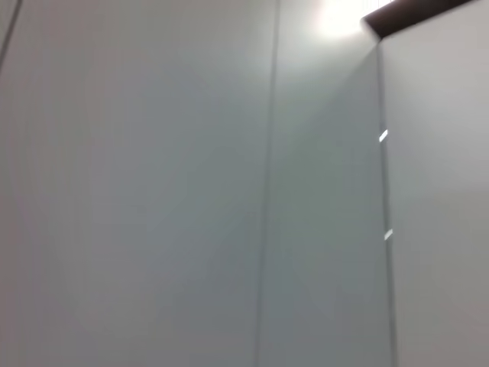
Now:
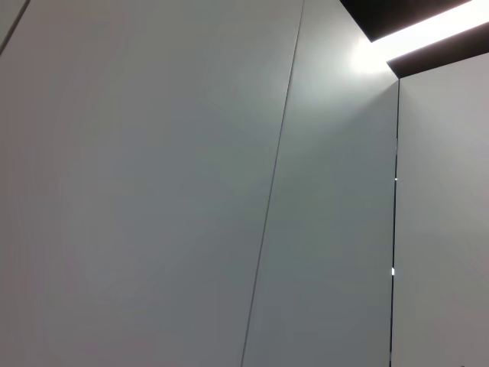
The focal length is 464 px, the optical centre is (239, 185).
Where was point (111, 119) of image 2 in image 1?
[108, 131]
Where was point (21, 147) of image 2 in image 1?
[28, 174]
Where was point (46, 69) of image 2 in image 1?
[39, 91]
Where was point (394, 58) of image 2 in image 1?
[370, 13]
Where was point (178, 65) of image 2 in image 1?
[164, 65]
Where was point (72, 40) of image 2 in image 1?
[60, 58]
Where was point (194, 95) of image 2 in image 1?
[184, 93]
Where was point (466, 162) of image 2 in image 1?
[451, 120]
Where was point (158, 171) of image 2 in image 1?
[160, 175]
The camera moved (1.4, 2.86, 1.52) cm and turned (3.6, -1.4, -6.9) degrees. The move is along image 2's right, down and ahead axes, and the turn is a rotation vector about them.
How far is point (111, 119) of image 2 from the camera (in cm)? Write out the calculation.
In image 1: (108, 131)
Lens distortion: small
With the camera's turn undone = (108, 131) rotated by (-3.6, 1.4, 6.9) degrees = (126, 146)
Shift in y = 146 - 119 = 27 px
Pixels from centre = 146 - 185 = -39 px
Depth = (focal length × move down - pixels from centre × move ahead) / shift = (464 × 2.86 - (-39) × 1.52) / 27 = (1327.04 - (-59.28)) / 27 = 1386.32 / 27 = 51.3 cm
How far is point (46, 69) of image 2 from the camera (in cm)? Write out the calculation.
In image 1: (39, 91)
Lens distortion: small
With the camera's turn undone = (39, 91) rotated by (-3.6, 1.4, 6.9) degrees = (65, 100)
Shift in y = 100 - 69 = 31 px
Pixels from centre = 100 - 185 = -85 px
Depth = (focal length × move down - pixels from centre × move ahead) / shift = (464 × 2.86 - (-85) × 1.52) / 31 = (1327.04 - (-129.2)) / 31 = 1456.24 / 31 = 47.0 cm
